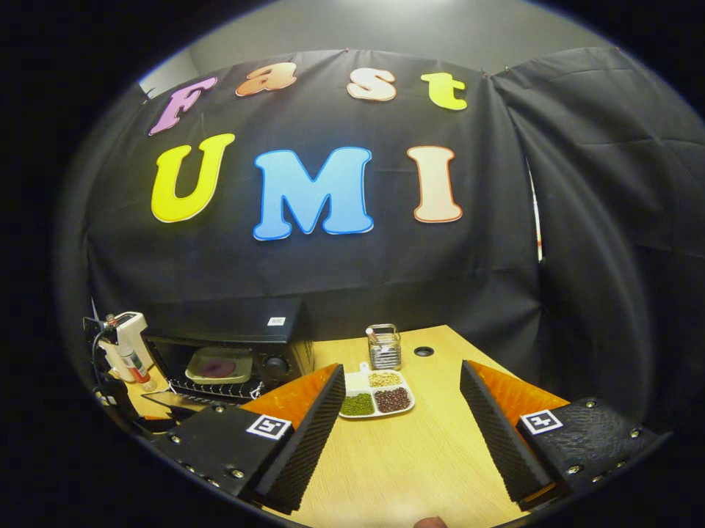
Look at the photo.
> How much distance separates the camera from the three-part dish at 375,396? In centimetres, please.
Around 37.6 centimetres
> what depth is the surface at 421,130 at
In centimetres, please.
Around 64.3 centimetres
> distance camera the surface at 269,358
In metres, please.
Around 0.320 metres
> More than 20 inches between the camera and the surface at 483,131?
Yes
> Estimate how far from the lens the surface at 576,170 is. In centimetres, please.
Around 44.5 centimetres
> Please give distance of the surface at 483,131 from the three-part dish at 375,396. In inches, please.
Around 40.1 inches
